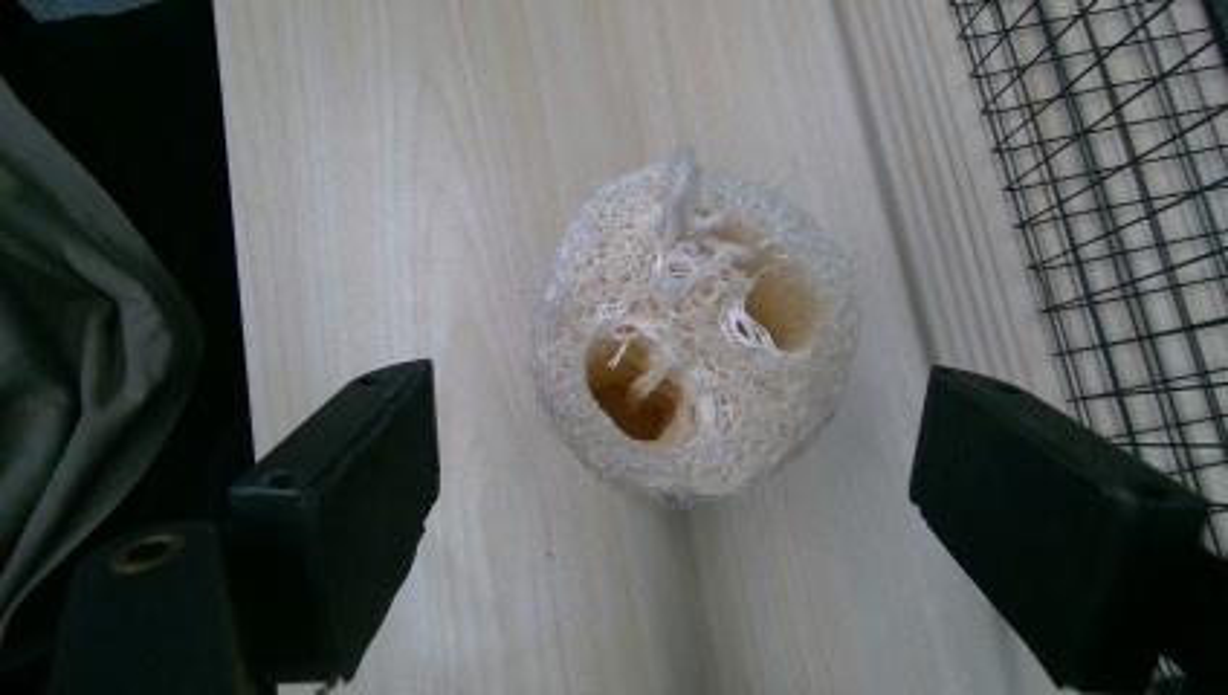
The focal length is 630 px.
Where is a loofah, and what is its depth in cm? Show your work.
Pixel: (693, 360)
Edges: (629, 485), (757, 187)
Span in the image = sqrt((757 - 629)**2 + (485 - 187)**2) = 324 px
Real span ~ 5.8 cm
Distance = focal length * real span / span in the image = 630 * 5.8 / 324 = 11.3 cm
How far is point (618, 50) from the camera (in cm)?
21.0
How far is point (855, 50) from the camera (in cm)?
20.7
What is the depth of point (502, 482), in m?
0.189
